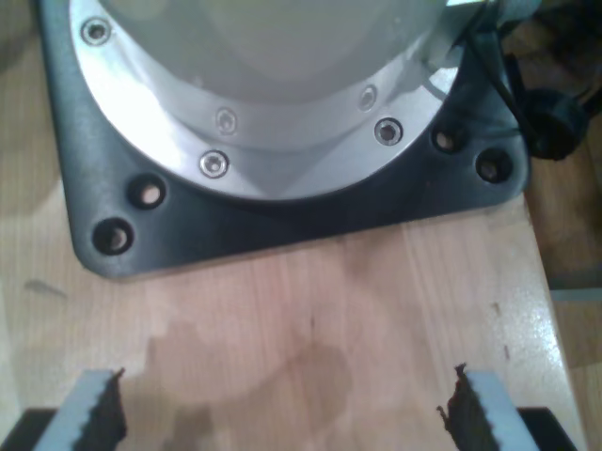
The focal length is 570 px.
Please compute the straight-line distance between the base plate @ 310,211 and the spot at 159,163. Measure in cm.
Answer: 4.8 cm.
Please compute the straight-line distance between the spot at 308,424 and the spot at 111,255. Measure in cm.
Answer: 8.0 cm.
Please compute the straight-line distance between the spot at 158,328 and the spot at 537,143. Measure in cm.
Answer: 13.5 cm.
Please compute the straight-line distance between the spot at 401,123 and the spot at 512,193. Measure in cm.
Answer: 4.4 cm.
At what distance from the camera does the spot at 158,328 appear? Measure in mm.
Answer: 179 mm.
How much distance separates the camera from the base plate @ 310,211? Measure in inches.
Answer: 7.1 in.
